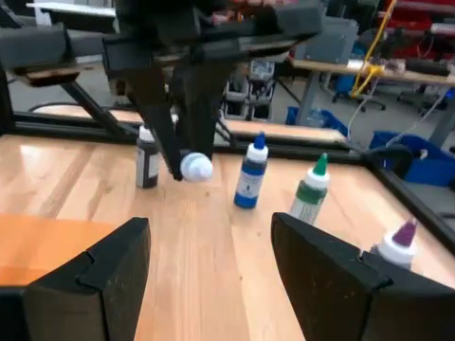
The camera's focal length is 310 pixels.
Quick question: the green bottle at pixel (312, 188) or the white cap at pixel (196, 165), which is farther from the gripper's fingertips?
A: the white cap
B: the green bottle
-> B
Choose left or right: which side of the hand is the blue bottle at pixel (255, 160) on in the photo?
A: right
B: left
-> A
If the gripper picked up the blue bottle at pixel (255, 160), would it bring it closer to the camera or farther from the camera to place it at the white cap at pixel (196, 165)?
A: farther
B: closer
-> B
